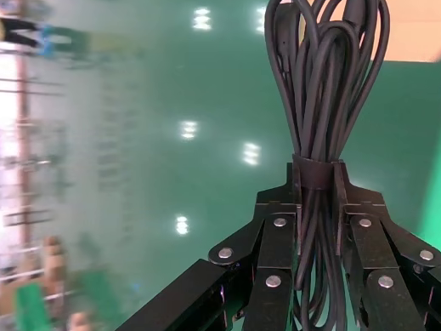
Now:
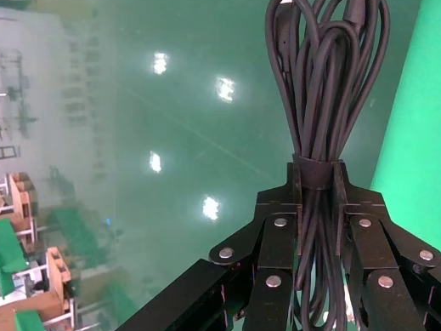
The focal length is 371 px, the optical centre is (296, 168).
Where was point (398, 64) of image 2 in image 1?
[429, 157]
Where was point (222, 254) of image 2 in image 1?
on the gripper
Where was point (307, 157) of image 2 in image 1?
on the gripper
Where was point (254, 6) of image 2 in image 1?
hidden
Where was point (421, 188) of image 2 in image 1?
out of view
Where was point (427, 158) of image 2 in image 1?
out of view
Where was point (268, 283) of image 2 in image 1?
on the gripper
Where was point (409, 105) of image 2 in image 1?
out of view
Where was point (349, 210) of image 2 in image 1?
on the gripper
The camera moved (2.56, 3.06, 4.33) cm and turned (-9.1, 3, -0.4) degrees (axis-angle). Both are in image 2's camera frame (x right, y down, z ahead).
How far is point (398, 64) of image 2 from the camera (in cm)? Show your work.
In image 1: (429, 157)
Lens distortion: small
Without the rotation = (429, 157) rotated by (9.1, -3, 0.4) degrees = (410, 99)
Parallax in y = 99 - 64 = 35 px
Pixels from centre = 99 - 168 = -69 px
Depth = (focal length · move down - pixels from centre · move ahead) / parallax = (371 · 3.06 - (-69) · 4.33) / 35 = (1135.26 - (-298.77)) / 35 = 1434.03 / 35 = 41.0 cm
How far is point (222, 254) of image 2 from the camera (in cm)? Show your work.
In image 1: it moves with the camera, so can't triangulate
Depth ≈ 10.8 cm
